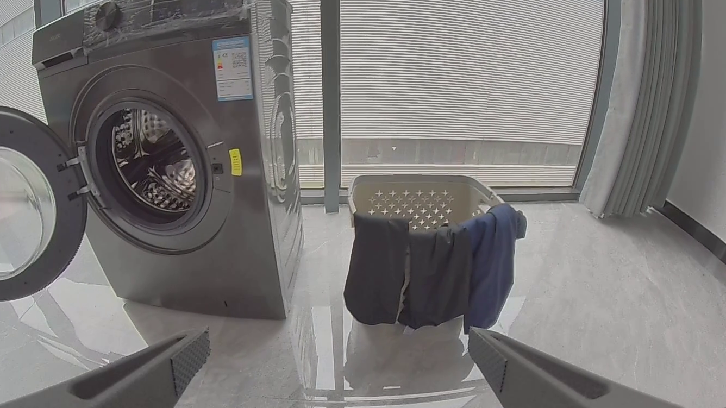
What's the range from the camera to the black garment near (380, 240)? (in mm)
571 mm

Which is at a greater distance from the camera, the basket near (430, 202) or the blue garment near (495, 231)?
The basket

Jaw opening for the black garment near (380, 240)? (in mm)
119 mm

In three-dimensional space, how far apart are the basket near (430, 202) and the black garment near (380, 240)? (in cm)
32.9 cm

